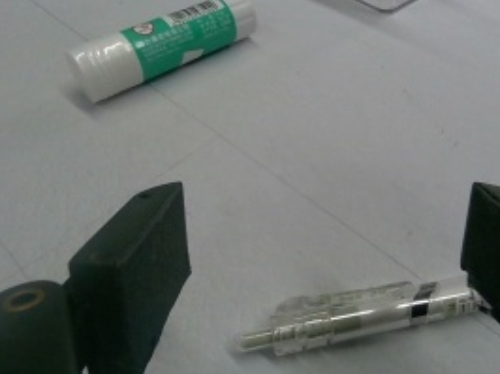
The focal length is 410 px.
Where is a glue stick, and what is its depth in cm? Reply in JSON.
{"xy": [125, 59], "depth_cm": 18.8}
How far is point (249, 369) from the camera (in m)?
0.123
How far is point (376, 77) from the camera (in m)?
0.216
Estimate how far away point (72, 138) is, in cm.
18.1
